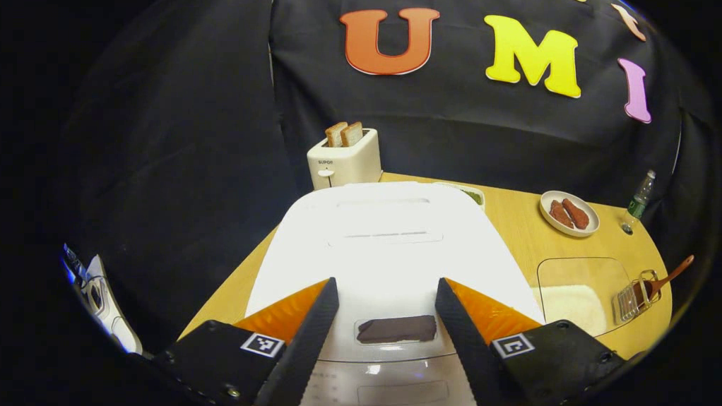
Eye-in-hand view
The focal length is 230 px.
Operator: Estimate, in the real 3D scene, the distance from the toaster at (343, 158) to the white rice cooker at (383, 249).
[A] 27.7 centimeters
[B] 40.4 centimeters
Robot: [A]
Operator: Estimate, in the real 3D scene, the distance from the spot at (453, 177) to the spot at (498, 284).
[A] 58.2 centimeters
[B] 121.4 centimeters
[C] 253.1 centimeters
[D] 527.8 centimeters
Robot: [A]
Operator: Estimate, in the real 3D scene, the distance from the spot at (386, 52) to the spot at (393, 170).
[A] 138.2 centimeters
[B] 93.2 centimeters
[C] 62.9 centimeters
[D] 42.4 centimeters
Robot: [D]
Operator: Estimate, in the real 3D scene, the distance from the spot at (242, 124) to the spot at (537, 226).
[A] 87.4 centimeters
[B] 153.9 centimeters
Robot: [A]
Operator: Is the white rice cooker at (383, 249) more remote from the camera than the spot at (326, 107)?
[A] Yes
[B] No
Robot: [B]
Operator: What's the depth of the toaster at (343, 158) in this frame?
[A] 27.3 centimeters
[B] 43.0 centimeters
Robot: [B]
